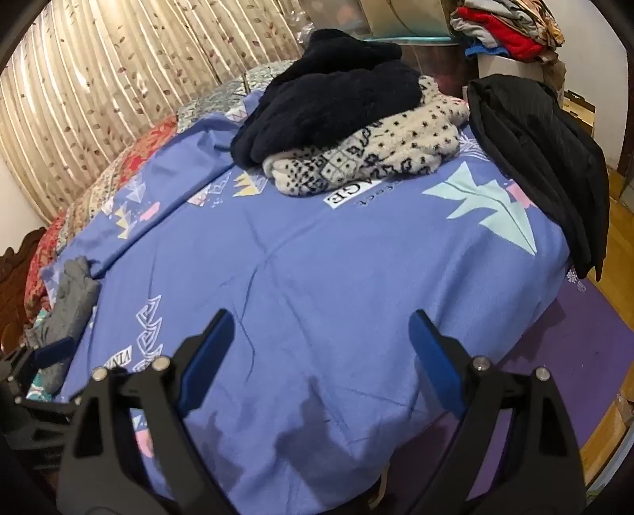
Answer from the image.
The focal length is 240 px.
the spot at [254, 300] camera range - 27.4 cm.
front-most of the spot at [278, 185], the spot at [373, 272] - The spot at [373, 272].
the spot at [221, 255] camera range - 36.0 cm.
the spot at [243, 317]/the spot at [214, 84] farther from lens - The spot at [214, 84].
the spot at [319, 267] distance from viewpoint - 26.7 cm.
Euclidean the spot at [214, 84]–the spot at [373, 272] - 139.1 cm.
